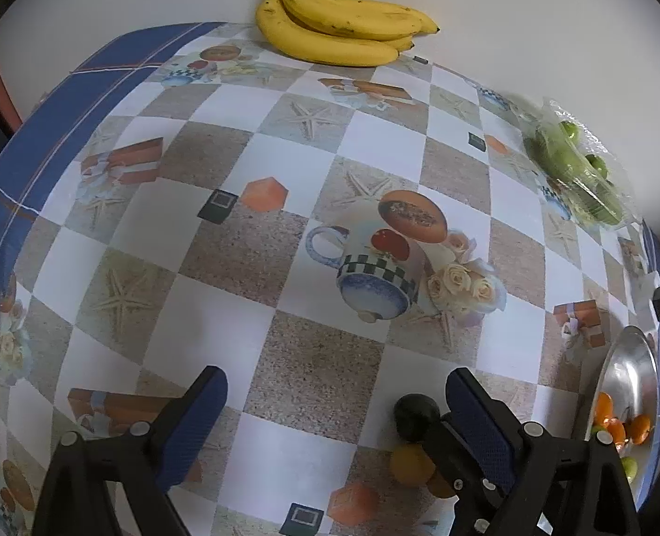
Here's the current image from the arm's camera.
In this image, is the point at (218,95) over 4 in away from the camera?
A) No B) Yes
B) Yes
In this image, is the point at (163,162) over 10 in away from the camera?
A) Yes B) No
B) No
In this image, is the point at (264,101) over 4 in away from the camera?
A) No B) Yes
B) Yes
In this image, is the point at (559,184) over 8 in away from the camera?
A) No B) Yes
B) Yes
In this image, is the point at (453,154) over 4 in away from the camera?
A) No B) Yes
B) Yes
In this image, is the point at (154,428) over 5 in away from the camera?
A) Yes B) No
B) No
